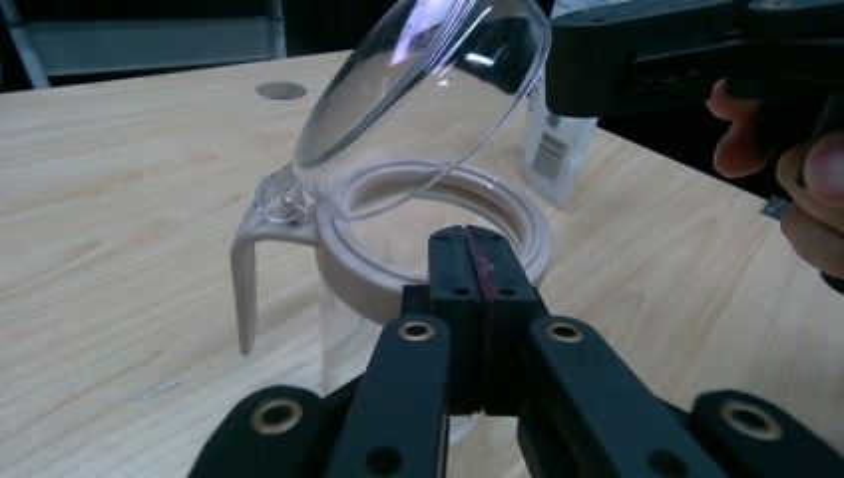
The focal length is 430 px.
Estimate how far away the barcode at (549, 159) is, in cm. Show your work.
True size ~ 2.9 cm
Edges: (543, 175), (557, 140)
Size in the image = sqrt((557 - 543)**2 + (175 - 140)**2) = 38 px
Depth = focal length * true size / size in the image = 430 * 2.9 / 38 = 32.8 cm
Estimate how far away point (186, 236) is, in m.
0.255
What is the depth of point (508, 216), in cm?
15.7
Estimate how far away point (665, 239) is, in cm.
32.1
